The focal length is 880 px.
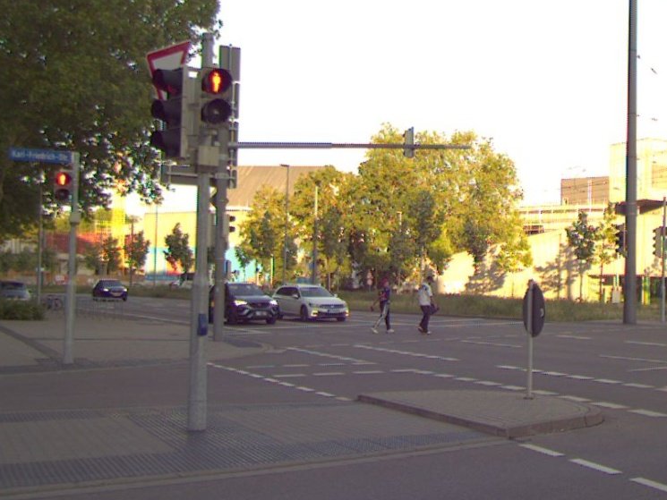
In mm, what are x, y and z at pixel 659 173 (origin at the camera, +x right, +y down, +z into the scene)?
(27026, -6092, 70491)

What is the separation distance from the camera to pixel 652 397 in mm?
10045

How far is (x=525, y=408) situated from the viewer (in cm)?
855

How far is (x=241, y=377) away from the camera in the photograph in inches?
499

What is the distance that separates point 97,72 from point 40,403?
2498 centimetres

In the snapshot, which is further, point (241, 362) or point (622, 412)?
point (241, 362)

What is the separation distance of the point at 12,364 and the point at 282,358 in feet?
14.4

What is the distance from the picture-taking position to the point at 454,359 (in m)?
15.5

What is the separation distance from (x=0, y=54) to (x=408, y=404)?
29.3 m

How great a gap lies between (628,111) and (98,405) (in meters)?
26.1

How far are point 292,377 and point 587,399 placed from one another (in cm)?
498

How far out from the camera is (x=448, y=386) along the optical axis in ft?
34.1

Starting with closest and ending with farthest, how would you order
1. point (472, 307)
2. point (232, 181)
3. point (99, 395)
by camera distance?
1. point (99, 395)
2. point (232, 181)
3. point (472, 307)

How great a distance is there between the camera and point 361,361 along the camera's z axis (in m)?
15.3

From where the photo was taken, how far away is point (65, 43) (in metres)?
33.8

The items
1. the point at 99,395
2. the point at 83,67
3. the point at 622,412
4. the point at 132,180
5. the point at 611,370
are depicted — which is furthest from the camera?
the point at 132,180

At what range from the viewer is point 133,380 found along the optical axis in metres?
12.3

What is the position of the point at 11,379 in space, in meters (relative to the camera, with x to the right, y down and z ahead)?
(-4.29, 1.69, 12.46)

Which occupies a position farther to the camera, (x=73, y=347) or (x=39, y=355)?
(x=73, y=347)

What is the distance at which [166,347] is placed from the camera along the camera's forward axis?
18.3 m

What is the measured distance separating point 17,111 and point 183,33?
85.3ft

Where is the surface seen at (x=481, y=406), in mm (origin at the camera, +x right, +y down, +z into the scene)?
(1490, 1505, 8692)
